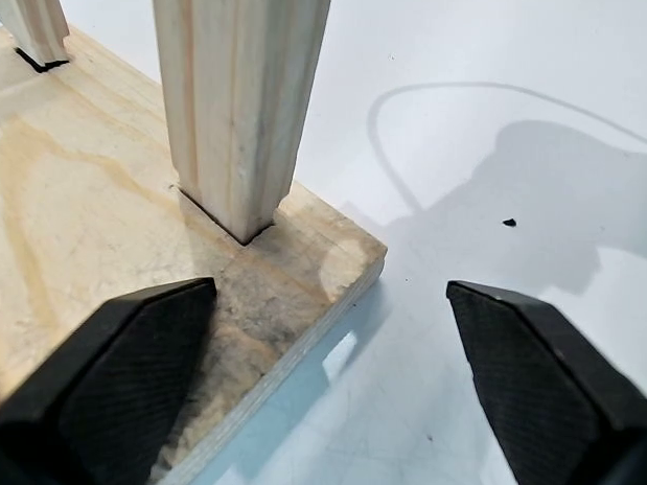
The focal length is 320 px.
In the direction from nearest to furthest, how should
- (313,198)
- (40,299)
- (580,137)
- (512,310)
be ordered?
1. (512,310)
2. (40,299)
3. (313,198)
4. (580,137)

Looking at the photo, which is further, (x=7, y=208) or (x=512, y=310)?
(x=7, y=208)

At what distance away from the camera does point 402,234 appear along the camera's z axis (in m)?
0.14

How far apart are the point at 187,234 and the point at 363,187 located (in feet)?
0.28

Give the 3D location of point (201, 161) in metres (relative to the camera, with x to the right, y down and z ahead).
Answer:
(-0.039, -0.026, 0.105)

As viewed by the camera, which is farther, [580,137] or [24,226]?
[580,137]

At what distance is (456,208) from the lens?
15.1 cm

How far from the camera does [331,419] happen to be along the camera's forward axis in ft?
0.32

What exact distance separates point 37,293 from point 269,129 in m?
0.08

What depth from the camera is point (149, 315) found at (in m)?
0.07

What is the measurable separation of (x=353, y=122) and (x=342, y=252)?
0.10 m

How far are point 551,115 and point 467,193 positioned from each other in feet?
0.30

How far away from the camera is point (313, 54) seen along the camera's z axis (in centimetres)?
7.7

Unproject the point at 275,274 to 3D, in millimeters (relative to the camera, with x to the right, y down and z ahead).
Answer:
(-16, 11, 104)

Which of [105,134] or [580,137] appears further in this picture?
[580,137]

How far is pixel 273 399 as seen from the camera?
3.91 inches

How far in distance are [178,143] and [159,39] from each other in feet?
0.12

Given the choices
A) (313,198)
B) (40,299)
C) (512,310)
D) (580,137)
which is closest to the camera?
(512,310)

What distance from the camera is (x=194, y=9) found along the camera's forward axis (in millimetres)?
72

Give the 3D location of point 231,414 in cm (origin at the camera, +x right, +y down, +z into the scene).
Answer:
(-2.5, 4.6, 8.2)

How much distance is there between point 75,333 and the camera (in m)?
0.06

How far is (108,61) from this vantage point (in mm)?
156

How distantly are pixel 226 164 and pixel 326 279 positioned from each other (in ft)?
0.15
